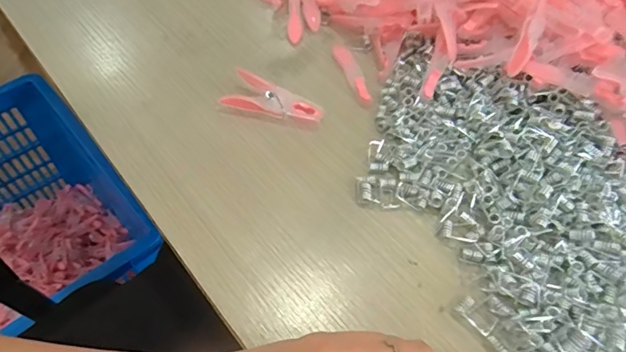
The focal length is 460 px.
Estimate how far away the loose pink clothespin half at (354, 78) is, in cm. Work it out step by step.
Edges: (336, 44), (370, 103)
Real size ≈ 5.7 cm
Size in the image = √((370 − 336)² + (103 − 44)²) = 68 px
Depth = focal length × real size / size in the image = 460 × 5.7 / 68 = 38.6 cm
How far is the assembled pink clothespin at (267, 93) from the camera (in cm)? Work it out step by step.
Edges: (236, 72), (323, 113)
Real size ≈ 7.6 cm
Size in the image = √((323 − 236)² + (113 − 72)²) = 96 px
Depth = focal length × real size / size in the image = 460 × 7.6 / 96 = 36.4 cm
